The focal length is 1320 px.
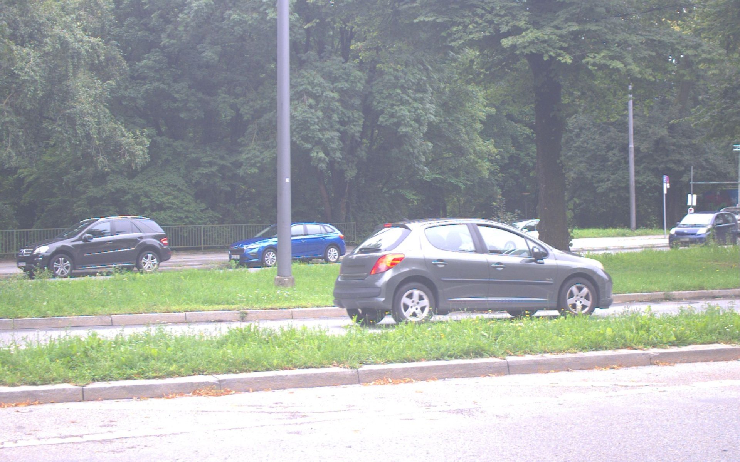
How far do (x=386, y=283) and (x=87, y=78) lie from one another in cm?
2846

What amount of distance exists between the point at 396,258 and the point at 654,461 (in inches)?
374

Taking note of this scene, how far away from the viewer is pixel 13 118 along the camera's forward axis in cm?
4381

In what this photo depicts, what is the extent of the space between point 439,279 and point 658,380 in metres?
6.19

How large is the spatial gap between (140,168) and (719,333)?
36.9 meters

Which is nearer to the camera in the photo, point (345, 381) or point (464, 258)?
point (345, 381)

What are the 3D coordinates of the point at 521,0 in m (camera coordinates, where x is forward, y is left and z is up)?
(31.89, -3.72, 5.42)

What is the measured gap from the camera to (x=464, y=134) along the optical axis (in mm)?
56871

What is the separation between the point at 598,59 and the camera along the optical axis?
25.8 m

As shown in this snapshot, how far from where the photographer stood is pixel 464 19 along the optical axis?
26.9 meters

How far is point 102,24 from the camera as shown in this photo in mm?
50157

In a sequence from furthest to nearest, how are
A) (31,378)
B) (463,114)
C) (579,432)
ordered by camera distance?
(463,114)
(31,378)
(579,432)

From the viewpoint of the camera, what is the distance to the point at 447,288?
17457 mm

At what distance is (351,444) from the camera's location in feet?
27.8

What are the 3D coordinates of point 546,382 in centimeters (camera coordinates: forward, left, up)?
(1121, -152, -132)

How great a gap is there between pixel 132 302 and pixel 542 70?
13.6 meters

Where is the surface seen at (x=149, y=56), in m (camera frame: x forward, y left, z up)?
(56.85, 9.40, 7.27)

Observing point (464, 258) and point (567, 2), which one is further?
point (567, 2)

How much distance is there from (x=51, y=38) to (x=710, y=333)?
36.9 m

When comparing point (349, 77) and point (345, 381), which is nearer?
point (345, 381)

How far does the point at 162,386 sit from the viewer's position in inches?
409

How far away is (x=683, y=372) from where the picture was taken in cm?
1191

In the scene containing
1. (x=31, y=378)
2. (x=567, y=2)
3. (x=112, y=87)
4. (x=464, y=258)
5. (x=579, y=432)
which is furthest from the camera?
(x=112, y=87)
